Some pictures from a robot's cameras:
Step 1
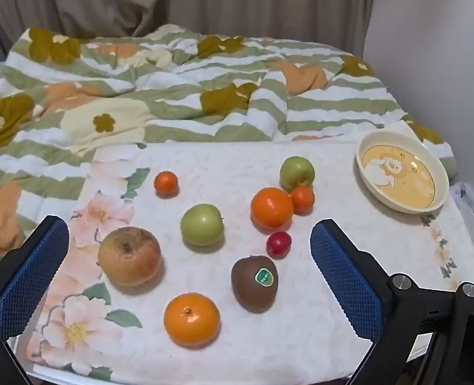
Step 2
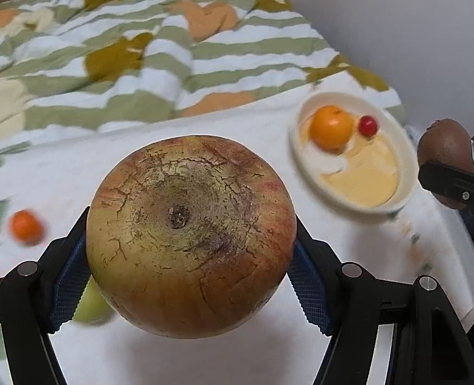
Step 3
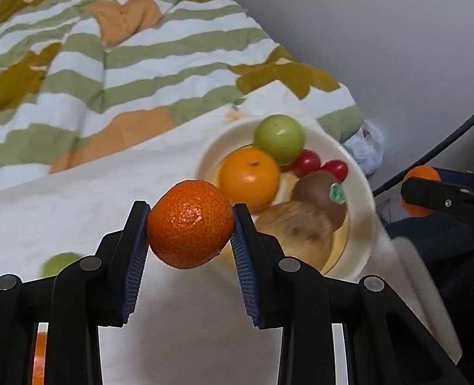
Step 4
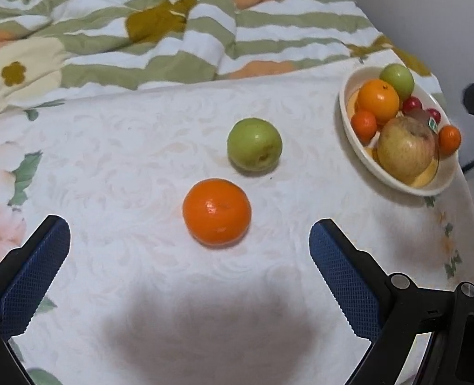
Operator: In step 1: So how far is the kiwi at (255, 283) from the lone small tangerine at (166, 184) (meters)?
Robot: 0.189 meters
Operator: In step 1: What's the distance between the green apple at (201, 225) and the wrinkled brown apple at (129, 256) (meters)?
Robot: 0.094 meters
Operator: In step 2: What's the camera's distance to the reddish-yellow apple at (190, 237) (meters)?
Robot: 0.072 meters
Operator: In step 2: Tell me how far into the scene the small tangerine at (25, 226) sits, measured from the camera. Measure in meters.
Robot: 0.219 meters
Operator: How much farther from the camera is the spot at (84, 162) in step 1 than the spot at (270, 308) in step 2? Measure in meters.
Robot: 0.431 meters
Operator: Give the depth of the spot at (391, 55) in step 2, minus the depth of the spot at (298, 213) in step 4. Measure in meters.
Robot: 0.500 meters
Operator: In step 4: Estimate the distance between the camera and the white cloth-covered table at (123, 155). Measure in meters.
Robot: 0.278 meters
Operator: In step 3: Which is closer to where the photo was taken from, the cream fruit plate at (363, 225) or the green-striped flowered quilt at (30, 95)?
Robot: The cream fruit plate
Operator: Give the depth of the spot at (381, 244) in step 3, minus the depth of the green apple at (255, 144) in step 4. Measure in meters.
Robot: 0.041 meters
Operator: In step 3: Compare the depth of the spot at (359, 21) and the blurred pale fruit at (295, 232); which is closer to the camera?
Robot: The blurred pale fruit at (295, 232)
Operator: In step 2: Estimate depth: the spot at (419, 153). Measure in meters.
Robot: 0.165 meters
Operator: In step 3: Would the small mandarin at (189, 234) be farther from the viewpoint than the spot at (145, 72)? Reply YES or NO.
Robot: NO
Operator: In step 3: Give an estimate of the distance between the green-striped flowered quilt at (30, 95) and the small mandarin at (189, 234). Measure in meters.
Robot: 0.536 meters
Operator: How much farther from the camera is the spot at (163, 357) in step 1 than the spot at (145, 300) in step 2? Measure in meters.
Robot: 0.199 meters
